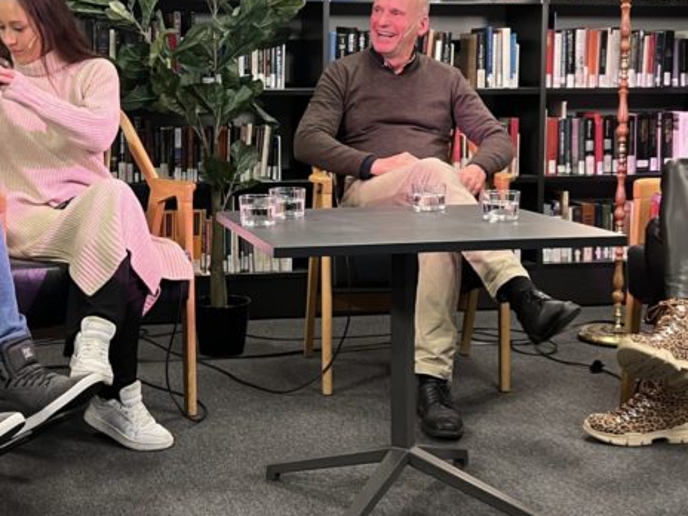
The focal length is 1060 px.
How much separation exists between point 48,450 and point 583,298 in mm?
2690

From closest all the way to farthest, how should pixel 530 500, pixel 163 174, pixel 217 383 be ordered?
pixel 530 500 → pixel 217 383 → pixel 163 174

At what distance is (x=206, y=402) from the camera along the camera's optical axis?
300 centimetres

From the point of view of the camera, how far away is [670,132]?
4623 mm

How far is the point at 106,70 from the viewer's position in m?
2.88

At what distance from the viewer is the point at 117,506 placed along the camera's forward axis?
223 cm

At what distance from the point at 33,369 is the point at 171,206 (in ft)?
3.82

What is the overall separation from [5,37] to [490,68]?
86.9 inches

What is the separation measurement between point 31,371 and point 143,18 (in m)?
1.79

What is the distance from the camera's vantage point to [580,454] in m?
2.64

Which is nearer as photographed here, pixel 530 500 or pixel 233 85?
pixel 530 500

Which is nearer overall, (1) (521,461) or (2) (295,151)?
(1) (521,461)

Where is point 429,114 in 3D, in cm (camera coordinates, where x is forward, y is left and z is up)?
(346, -28, 47)

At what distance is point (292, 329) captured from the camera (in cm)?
406

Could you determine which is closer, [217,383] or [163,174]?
[217,383]

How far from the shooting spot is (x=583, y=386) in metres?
3.27

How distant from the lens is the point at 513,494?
2.36 meters

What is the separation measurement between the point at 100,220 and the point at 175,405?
719 mm

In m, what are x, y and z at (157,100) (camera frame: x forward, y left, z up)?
(3.59, 0.64, 0.55)

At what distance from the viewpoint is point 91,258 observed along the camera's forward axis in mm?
2453

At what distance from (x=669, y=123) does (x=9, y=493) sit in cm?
332

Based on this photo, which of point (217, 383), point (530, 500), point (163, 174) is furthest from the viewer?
point (163, 174)

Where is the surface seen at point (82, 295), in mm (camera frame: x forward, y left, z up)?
(2453, 614, -88)
